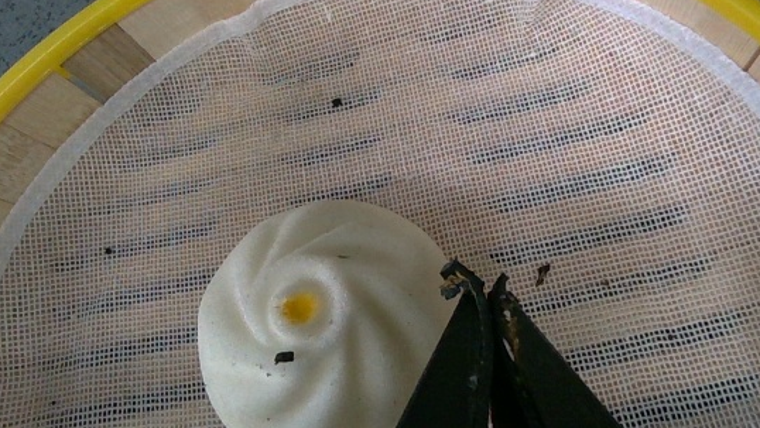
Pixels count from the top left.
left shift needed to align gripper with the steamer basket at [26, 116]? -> yes
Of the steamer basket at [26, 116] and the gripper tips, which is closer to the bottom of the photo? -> the gripper tips
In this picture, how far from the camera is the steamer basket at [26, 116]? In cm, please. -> 13 centimetres
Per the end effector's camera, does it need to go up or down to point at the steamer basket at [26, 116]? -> up
